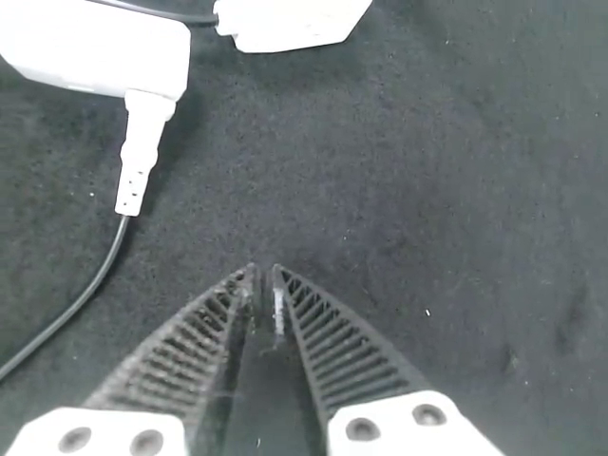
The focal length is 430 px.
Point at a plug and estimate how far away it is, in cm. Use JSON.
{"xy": [141, 161], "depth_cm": 13.1}
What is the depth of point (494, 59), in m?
0.211
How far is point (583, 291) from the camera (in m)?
0.218
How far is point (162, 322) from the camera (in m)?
0.143
